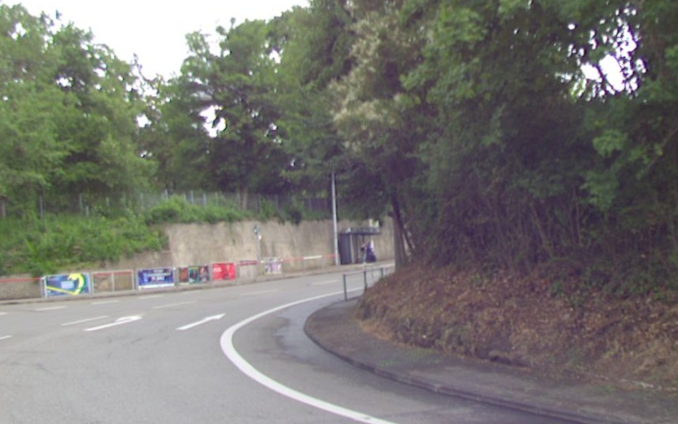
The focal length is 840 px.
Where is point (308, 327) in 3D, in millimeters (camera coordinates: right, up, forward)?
(-707, -2653, 19635)

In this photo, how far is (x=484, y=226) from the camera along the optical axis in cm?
1601

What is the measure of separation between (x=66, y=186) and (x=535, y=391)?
1581 inches

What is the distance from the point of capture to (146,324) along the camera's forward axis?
72.5 feet

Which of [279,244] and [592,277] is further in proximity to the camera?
[279,244]

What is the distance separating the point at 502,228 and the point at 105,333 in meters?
9.91

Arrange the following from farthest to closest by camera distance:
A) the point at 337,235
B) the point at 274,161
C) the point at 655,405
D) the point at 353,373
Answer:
the point at 337,235
the point at 274,161
the point at 353,373
the point at 655,405

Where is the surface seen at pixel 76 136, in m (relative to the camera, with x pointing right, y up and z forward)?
(-14.49, 4.04, 47.04)

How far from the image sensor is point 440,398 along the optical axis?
10344 mm

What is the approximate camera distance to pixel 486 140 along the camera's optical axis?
14.5m

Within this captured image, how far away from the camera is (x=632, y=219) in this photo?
39.3 ft

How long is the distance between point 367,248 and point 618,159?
5564 centimetres

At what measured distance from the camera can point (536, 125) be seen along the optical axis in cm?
1394

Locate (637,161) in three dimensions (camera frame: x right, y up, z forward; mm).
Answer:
(4061, 656, 11363)

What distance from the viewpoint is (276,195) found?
211ft

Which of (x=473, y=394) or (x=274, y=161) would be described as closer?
(x=473, y=394)

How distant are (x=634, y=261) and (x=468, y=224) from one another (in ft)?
15.4

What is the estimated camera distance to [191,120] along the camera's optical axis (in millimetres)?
54516

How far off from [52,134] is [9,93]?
21.8 feet

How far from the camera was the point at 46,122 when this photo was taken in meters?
41.6

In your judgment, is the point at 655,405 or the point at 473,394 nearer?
the point at 655,405

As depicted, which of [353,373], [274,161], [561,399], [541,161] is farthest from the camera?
[274,161]

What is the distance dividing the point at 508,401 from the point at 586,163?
15.3ft
